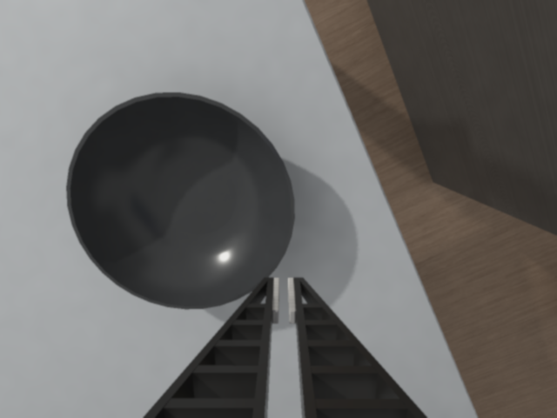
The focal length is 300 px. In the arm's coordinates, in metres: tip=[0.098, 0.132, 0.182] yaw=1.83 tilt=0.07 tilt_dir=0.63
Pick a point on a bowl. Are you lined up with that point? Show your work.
Bowl: pixel (180, 200)
Going straight down, the gripper lands at: (279, 204)
Error right in the picture ≈ -0.092 m
Error up in the picture ≈ -0.003 m
Picture right, in the arm's axes = (cos(yaw), sin(yaw)) = (cos(1.83), sin(1.83)) = (-0.256, 0.967)
Picture up, in the arm's axes = (-sin(yaw), cos(yaw)) = (-0.967, -0.256)
Move = error right · picture right + error up · picture up = -0.092 · (-0.256, 0.967) + (-0.003) · (-0.967, -0.256) = (0.026, -0.088) m
Target = tip + move = (0.098, 0.132) + (0.026, -0.088) = (0.124, 0.044) m
Length of the move = √(0.026² + (-0.088)²) = 0.092 m
Lined up (within 0.02 m)? 0.092 ≥ 0.02, so no
